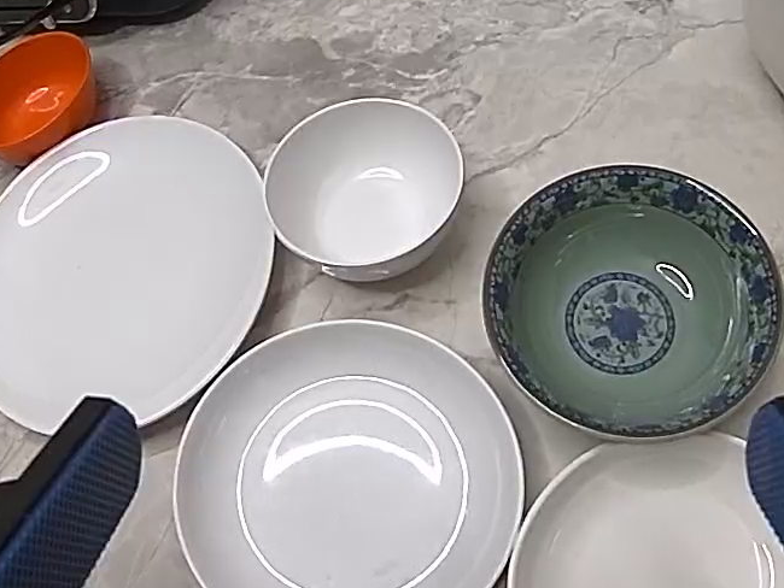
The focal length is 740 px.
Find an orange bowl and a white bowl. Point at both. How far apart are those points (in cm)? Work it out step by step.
Orange bowl: pixel (29, 94), depth ≈ 49.0 cm
White bowl: pixel (367, 200), depth ≈ 43.3 cm
Gap in the image plane ≈ 27.8 cm
Depth gap = 49.0 - 43.3 = 5.7 cm
Distance = √(gap in the image plane² + depth gap²) = √(27.8² + 5.7²) = 28.4 cm
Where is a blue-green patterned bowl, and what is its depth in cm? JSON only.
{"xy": [632, 303], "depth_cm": 37.4}
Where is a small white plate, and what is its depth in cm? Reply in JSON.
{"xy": [662, 586], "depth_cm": 29.6}
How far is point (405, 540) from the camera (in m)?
0.321
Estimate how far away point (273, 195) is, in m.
0.391
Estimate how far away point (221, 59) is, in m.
0.515
